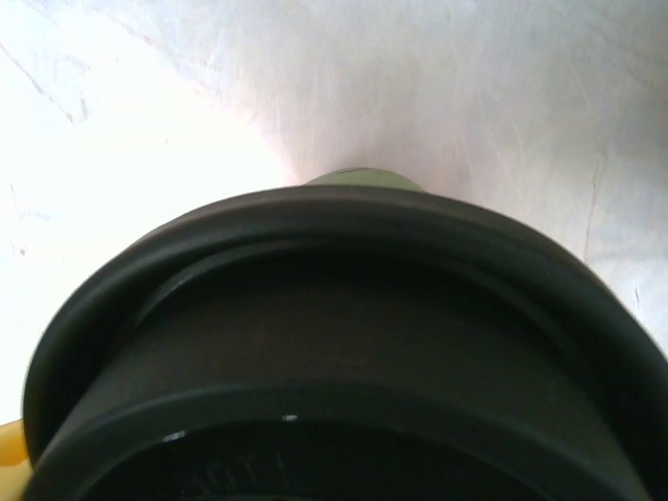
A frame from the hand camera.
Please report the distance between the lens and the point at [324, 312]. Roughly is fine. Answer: 4 centimeters
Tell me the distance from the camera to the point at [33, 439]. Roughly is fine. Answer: 7 centimeters
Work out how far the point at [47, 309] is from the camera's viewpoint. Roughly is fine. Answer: 19 centimeters
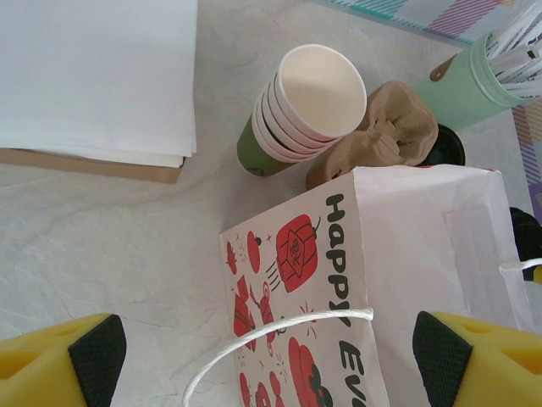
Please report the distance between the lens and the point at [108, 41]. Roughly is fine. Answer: 34 centimeters
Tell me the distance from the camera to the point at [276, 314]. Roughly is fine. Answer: 25 centimeters
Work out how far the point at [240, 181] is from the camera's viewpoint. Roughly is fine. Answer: 43 centimeters
